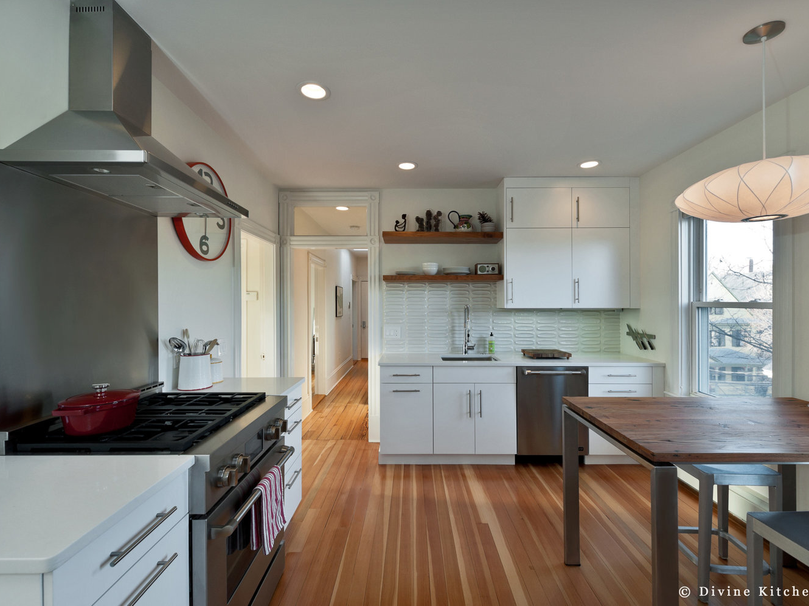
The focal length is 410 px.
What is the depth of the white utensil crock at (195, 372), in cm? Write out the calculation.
Edge pixels: (194, 354), (194, 390)
Actual size ≈ 18.2 cm
Size in the image = 390 − 354 = 36 px
Depth = focal length × actual size / size in the image = 410 × 18.2 / 36 = 207.3 cm
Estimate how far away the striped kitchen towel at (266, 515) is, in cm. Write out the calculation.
Edge pixels: (270, 469), (267, 554)
Actual size ≈ 32.2 cm
Size in the image = √((270 − 267)² + (554 − 469)²) = 85 px
Depth = focal length × actual size / size in the image = 410 × 32.2 / 85 = 155.3 cm
